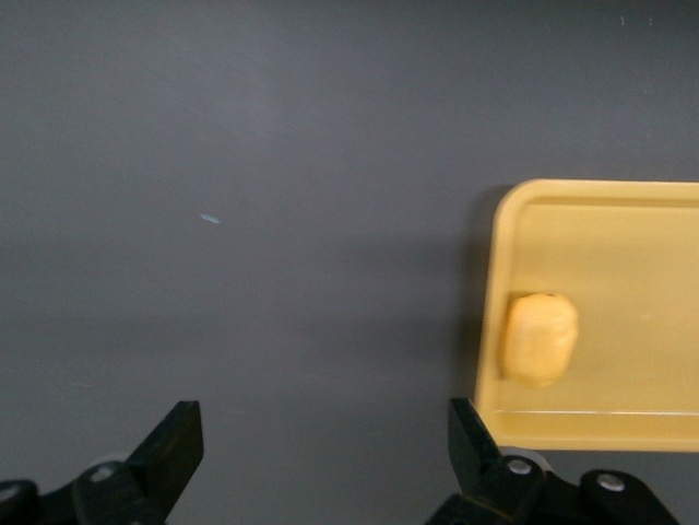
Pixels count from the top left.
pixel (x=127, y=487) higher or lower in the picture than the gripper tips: Lower.
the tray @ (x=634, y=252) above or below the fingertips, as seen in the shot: Above.
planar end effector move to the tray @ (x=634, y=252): 10.8 in to the right, 2.2 in up.
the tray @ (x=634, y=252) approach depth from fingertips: 9.3 in.
